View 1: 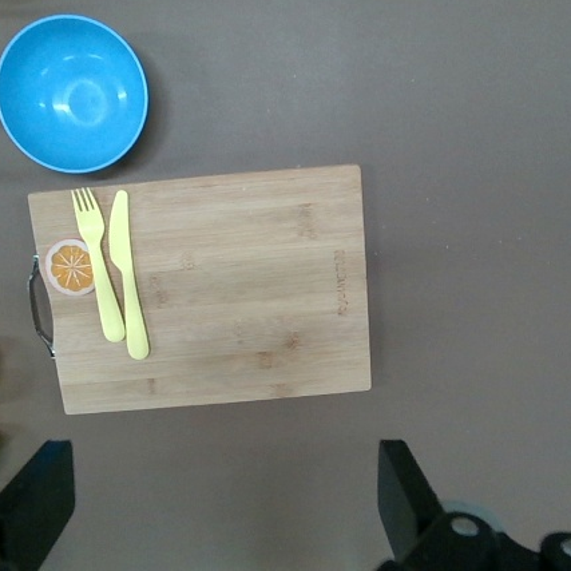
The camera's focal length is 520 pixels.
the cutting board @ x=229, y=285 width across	32.3 cm
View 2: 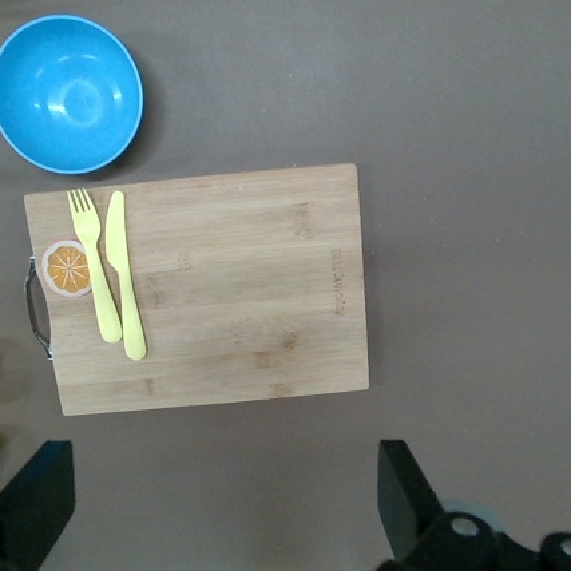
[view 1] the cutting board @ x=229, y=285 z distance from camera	52.8 cm
